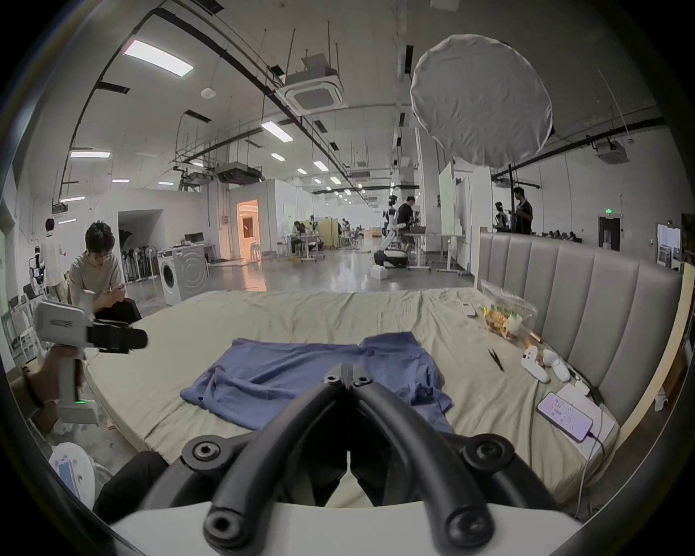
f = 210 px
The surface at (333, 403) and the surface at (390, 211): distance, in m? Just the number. 4.34
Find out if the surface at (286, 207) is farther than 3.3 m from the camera yes
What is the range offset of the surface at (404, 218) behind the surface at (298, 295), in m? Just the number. 2.90
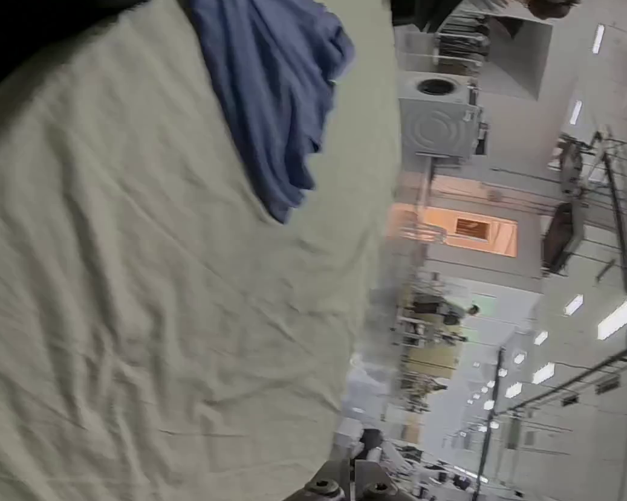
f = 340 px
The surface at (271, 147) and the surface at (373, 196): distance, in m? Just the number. 0.55
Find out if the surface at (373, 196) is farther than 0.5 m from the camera yes
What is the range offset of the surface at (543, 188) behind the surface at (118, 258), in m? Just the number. 5.68
